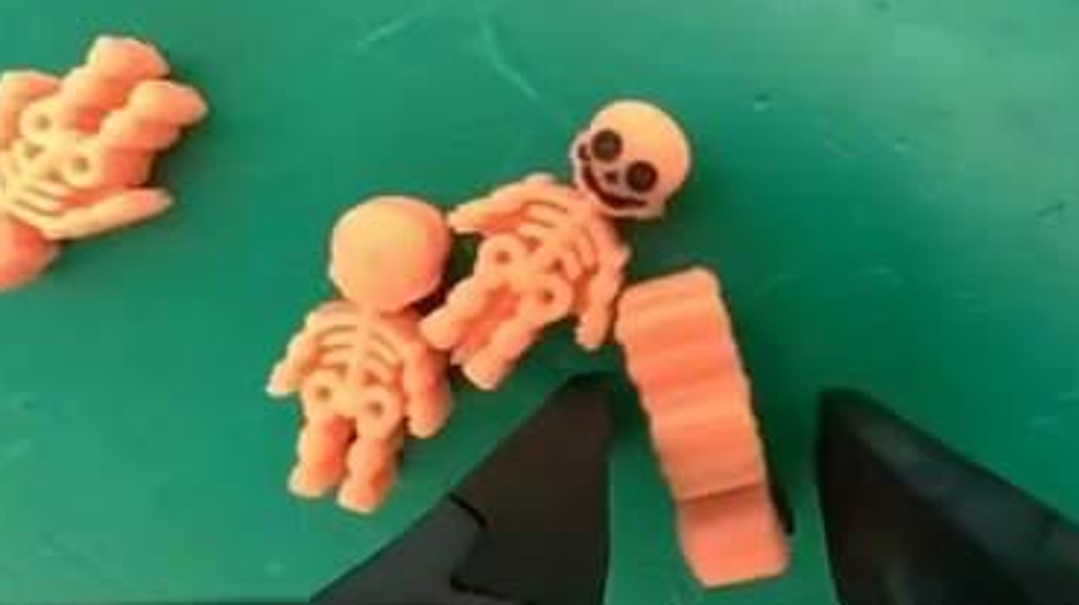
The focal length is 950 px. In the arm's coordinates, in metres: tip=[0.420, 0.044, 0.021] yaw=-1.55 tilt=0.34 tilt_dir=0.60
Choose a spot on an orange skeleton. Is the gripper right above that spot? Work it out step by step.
Orange skeleton: at (551, 261)
Where the gripper would land: (736, 425)
Error right in the image: about -0.017 m
Error up in the image: about 0.020 m
Image right, in the arm's axes = (cos(yaw), sin(yaw)) = (cos(-1.55), sin(-1.55)) = (0.021, -1.000)
Image up, in the arm's axes = (-sin(yaw), cos(yaw)) = (1.000, 0.021)
Move = error right * image right + error up * image up = -0.017 * (0.021, -1.000) + 0.020 * (1.000, 0.021) = (0.020, 0.017) m
Target = tip + move = (0.420, 0.044) + (0.020, 0.017) = (0.440, 0.061) m
Distance to move = sqrt(0.020^2 + 0.017^2) = 0.026 m
Lined up (within 0.02 m)? 0.026 >= 0.02, so no
